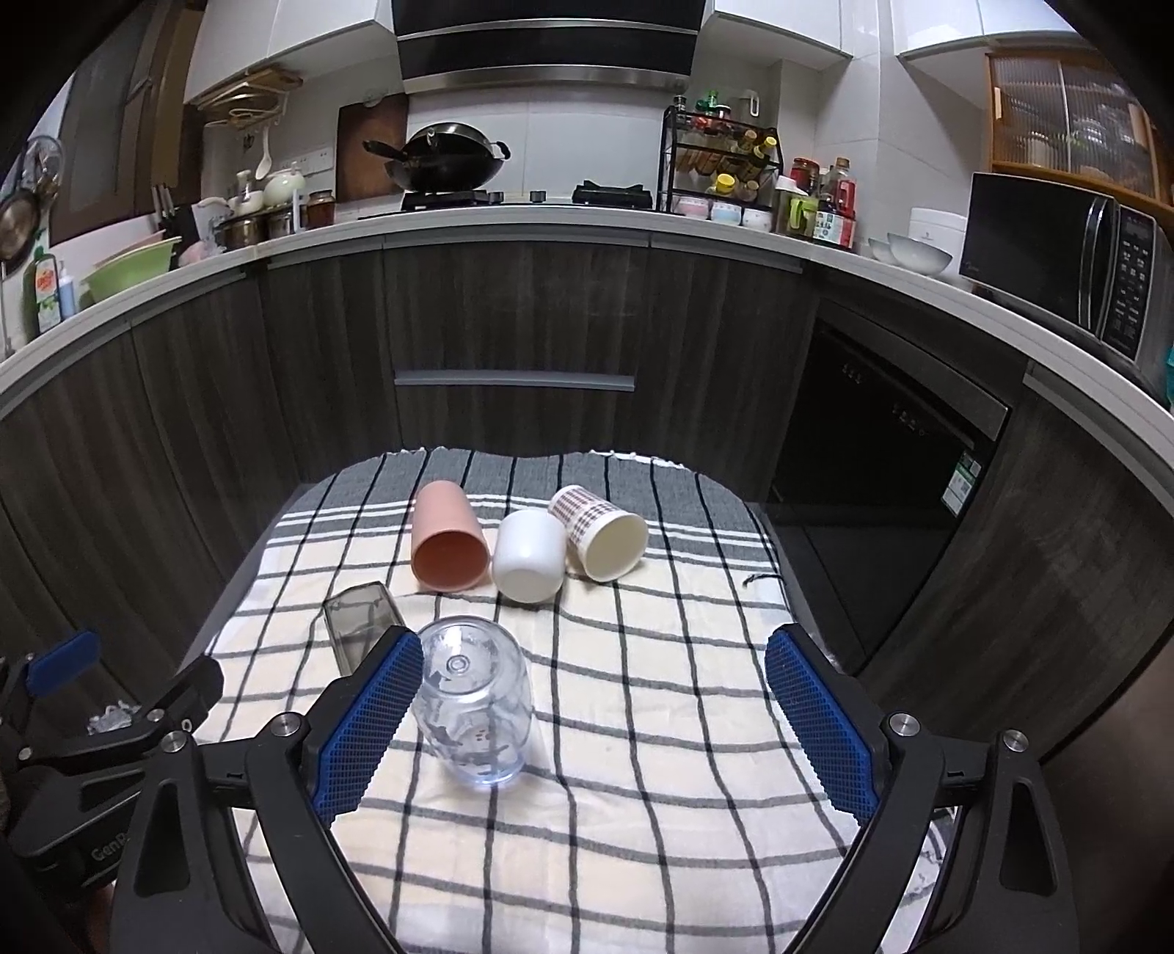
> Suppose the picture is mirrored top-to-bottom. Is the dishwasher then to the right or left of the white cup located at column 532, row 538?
right
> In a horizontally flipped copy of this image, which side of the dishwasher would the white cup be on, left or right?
right
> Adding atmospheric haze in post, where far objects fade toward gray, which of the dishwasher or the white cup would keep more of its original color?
the white cup
